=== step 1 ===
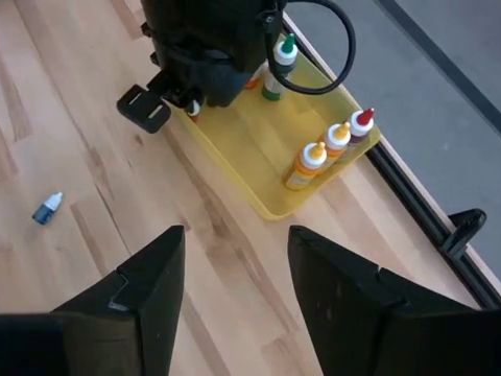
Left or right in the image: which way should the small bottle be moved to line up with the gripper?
Left.
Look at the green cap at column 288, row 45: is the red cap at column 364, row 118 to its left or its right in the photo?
Right.
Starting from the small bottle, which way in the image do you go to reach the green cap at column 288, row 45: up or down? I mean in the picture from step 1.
Up.
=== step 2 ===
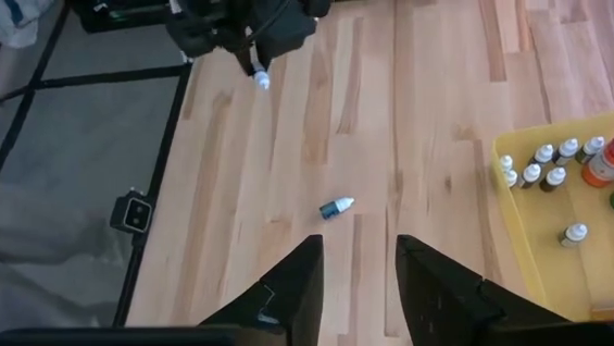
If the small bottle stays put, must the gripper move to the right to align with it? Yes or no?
Yes.
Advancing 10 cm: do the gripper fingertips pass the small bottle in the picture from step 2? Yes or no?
No.
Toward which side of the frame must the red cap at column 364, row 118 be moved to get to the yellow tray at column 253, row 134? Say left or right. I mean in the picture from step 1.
Left.
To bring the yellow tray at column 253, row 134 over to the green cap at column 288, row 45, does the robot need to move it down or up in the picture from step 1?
Up.
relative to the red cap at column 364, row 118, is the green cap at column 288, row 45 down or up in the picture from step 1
Up.
